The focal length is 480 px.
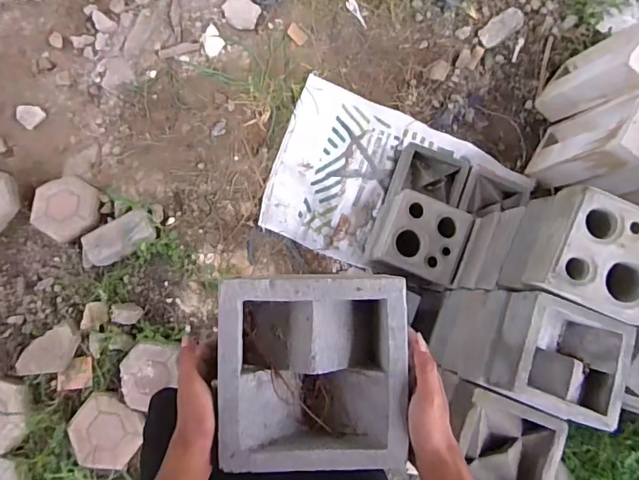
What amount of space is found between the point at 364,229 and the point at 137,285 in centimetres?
73.0

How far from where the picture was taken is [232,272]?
1.508 metres

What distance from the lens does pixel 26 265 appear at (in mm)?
1460

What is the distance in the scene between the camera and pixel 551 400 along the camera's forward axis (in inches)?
36.15

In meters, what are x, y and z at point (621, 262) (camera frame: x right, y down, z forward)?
(0.560, 0.040, 0.945)

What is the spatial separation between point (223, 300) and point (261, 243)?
40.70 inches

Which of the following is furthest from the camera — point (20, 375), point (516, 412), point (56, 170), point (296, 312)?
point (56, 170)

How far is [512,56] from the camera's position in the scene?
1683 millimetres

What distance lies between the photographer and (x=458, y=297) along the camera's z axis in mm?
1255

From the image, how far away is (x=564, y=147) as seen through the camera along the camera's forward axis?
5.138 ft

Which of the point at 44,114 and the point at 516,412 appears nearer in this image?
the point at 516,412

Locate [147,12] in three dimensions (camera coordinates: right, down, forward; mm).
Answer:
(-606, -800, 1631)

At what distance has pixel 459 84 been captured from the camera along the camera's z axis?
65.19 inches

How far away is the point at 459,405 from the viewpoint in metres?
1.054

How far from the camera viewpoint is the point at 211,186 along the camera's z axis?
59.73 inches

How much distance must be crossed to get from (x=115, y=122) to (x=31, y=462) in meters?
1.062

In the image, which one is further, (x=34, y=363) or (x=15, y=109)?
(x=15, y=109)

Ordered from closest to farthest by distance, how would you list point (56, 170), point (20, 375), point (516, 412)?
point (516, 412)
point (20, 375)
point (56, 170)

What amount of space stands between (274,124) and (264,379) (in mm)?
1168

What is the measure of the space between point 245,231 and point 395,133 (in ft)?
1.944

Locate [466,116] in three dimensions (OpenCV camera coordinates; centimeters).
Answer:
(48.6, -41.6, 164.3)

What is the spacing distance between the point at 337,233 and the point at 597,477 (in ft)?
3.472
